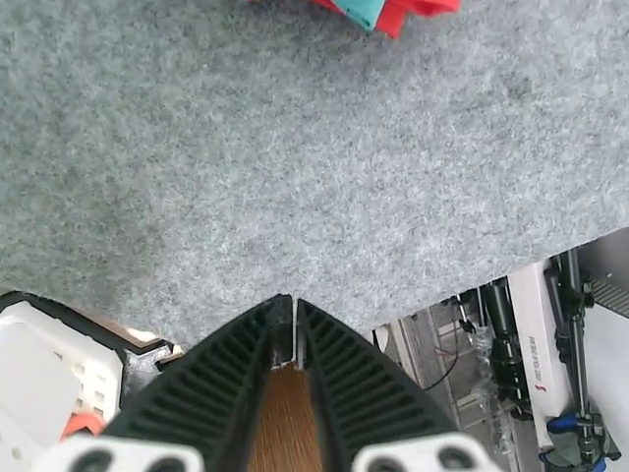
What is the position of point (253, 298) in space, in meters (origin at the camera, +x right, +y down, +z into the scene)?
(-0.037, 0.032, 0.229)

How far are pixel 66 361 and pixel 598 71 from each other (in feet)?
0.97

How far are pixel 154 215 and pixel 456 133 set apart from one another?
154 millimetres

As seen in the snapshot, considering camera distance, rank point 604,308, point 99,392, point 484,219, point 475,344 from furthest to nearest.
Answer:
point 475,344, point 604,308, point 484,219, point 99,392

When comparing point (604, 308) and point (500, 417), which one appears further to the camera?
point (500, 417)

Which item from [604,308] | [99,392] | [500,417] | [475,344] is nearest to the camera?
[99,392]

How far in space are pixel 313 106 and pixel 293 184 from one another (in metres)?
0.04

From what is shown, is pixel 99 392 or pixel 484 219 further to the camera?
pixel 484 219

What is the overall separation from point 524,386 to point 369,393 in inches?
48.58

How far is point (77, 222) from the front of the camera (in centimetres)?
19.8

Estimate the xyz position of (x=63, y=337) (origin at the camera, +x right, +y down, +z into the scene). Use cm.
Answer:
(-11.8, 4.6, 20.1)

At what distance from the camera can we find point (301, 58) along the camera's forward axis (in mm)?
199

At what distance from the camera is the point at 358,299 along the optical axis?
245mm

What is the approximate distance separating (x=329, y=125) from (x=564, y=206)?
14.6cm

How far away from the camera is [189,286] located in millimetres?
219

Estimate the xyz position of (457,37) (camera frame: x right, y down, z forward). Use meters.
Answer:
(0.064, -0.095, 0.212)

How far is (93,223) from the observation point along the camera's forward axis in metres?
0.20

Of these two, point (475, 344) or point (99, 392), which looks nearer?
point (99, 392)

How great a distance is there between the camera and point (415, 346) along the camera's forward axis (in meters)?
1.13

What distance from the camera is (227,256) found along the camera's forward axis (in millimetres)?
219

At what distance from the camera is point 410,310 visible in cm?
25.5

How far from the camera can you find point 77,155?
0.19 m

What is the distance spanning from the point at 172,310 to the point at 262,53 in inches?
5.09
